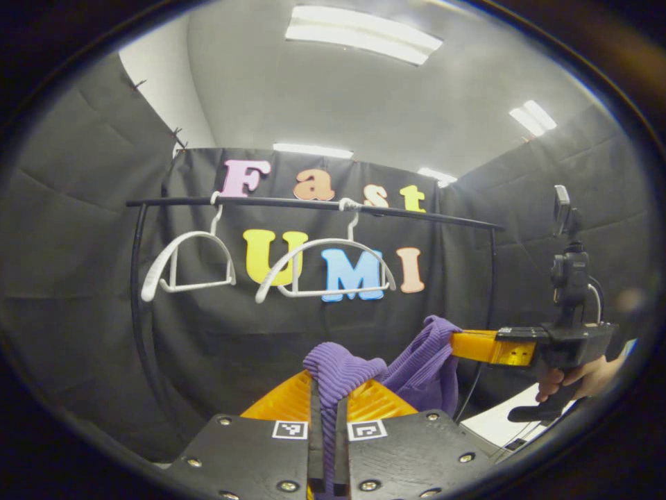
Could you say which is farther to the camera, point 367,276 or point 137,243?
point 367,276

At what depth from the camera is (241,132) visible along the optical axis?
2.397 metres

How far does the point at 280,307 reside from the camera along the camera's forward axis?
3.038ft

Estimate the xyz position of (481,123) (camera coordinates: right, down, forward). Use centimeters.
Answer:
(170.4, -160.8, 166.2)

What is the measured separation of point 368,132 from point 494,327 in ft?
8.601

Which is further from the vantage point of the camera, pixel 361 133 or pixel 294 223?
pixel 361 133

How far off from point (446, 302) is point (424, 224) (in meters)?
0.543

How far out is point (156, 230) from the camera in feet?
2.962

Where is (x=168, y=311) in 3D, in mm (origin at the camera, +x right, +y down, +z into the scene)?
(-748, 319, 773)

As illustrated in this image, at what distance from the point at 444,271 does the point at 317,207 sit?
103.2cm

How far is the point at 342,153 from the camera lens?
2889mm

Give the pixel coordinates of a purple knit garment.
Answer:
[424, 361]

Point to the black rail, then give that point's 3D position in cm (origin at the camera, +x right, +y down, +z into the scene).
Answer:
[306, 204], at (-5.1, -10.3, 43.0)

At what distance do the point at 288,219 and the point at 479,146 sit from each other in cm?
265.8

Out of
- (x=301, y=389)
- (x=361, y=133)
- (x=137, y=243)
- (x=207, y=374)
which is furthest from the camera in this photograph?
(x=361, y=133)

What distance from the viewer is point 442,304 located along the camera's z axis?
113.6cm

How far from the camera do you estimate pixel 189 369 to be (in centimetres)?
72.6

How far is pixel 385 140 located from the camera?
249.6cm

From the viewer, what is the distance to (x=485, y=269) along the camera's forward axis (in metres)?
1.177
